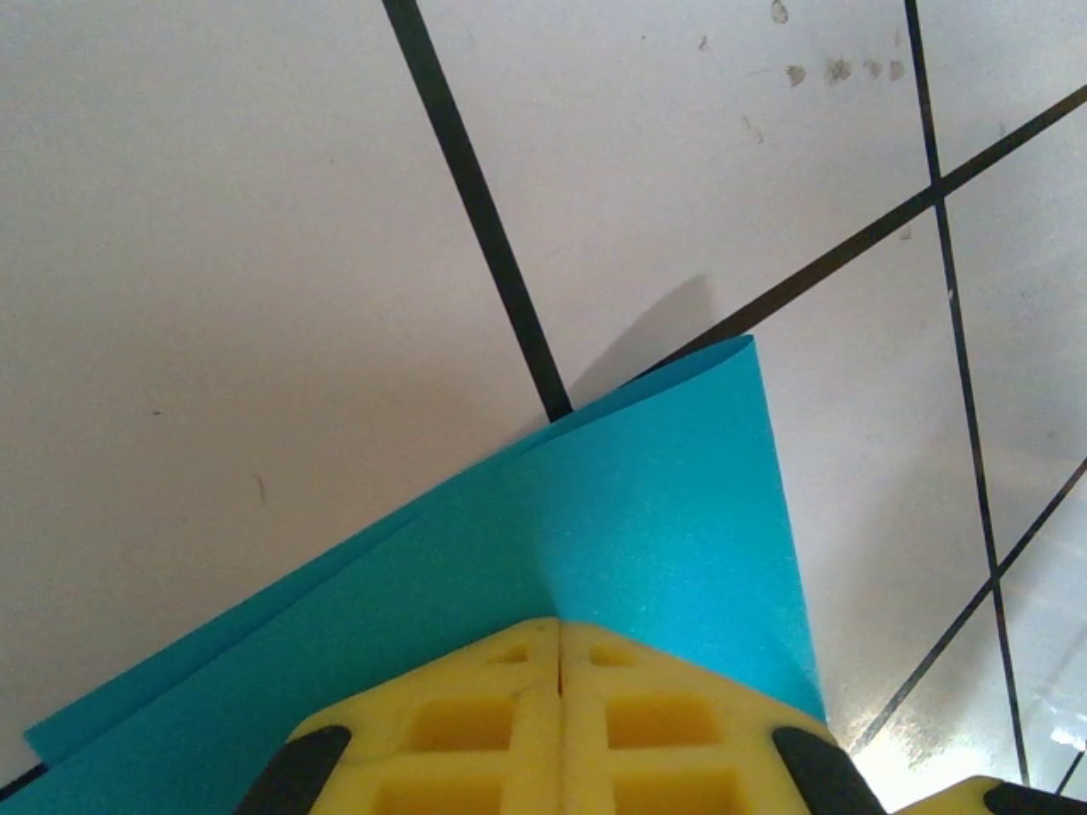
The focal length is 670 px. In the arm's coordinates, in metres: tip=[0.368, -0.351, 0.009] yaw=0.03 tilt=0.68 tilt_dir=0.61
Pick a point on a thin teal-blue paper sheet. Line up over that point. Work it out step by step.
Thin teal-blue paper sheet: pixel (632, 518)
Where the gripper would land: (547, 653)
Error right in the image: about 0.014 m
Error up in the image: about 0.018 m
Image right, in the arm's axes = (cos(yaw), sin(yaw)) = (cos(0.03), sin(0.03)) = (1.000, 0.030)
Image up, in the arm's axes = (-sin(yaw), cos(yaw)) = (-0.030, 1.000)
Move = error right * image right + error up * image up = 0.014 * (1.000, 0.030) + 0.018 * (-0.030, 1.000) = (0.013, 0.018) m
Goal = tip + move = (0.368, -0.351) + (0.013, 0.018) = (0.381, -0.333) m
Distance to move = sqrt(0.013^2 + 0.018^2) = 0.022 m
Lined up before moving (within 0.02 m)? 0.022 >= 0.02, so no
